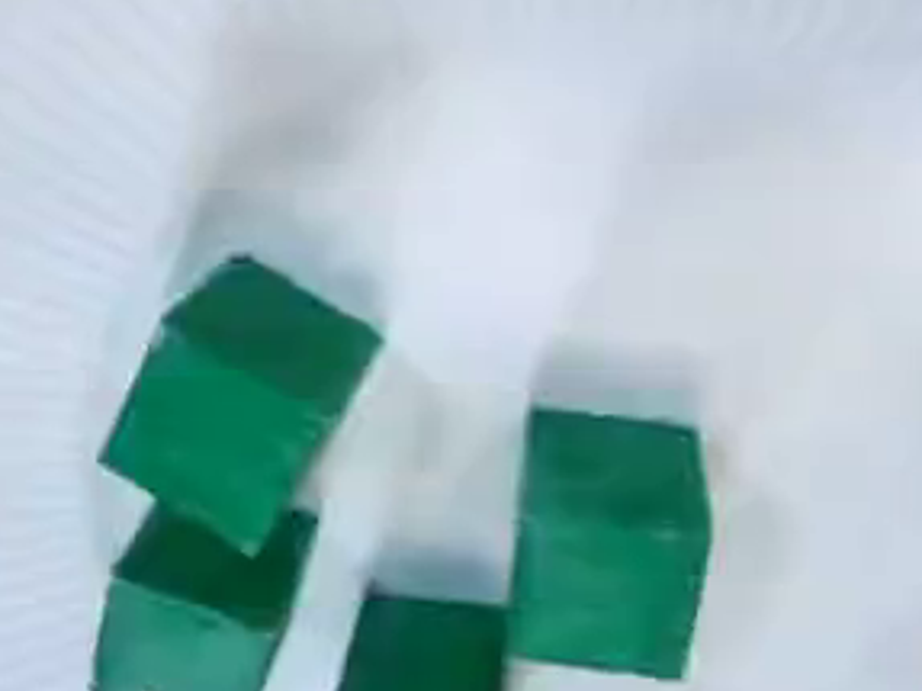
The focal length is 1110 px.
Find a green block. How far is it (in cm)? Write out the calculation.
Location: (252, 371)
Endpoints: (173, 505), (299, 289)
Size in pixels = √((299 - 173)² + (505 - 289)²) = 250 px
Real size ≈ 2.9 cm
Distance from the camera = focal length × real size / size in pixels = 1110 × 2.9 / 250 = 12.9 cm
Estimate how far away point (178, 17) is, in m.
0.12
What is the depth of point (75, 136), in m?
0.13
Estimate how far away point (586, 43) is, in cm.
11.6
